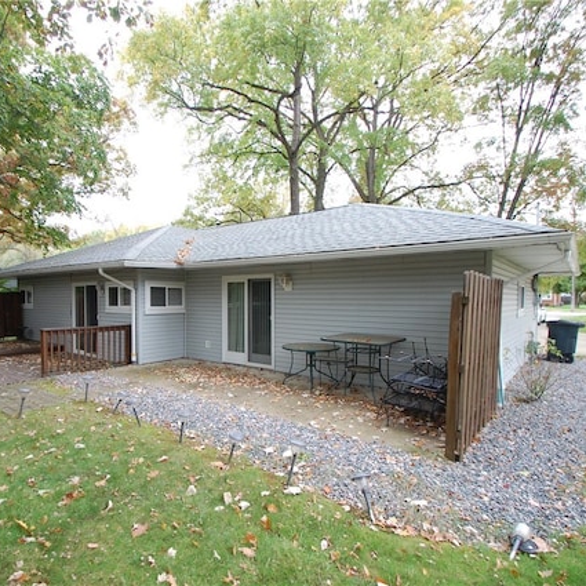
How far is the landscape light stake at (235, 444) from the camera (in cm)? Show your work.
Opposite edges: (231, 431), (230, 463)
Actual size ≈ 37.3 cm
Apparent size = √((231 − 230)² + (463 − 431)²) = 32 px
Focal length ≈ 380 px
Depth = focal length × actual size / apparent size = 380 × 37.3 / 32 = 442.9 cm
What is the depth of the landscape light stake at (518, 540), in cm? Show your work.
Opposite edges: (522, 522), (513, 559)
Actual size ≈ 27.3 cm
Apparent size = √((522 − 513)² + (559 − 522)²) = 38 px
Depth = focal length × actual size / apparent size = 380 × 27.3 / 38 = 273.0 cm
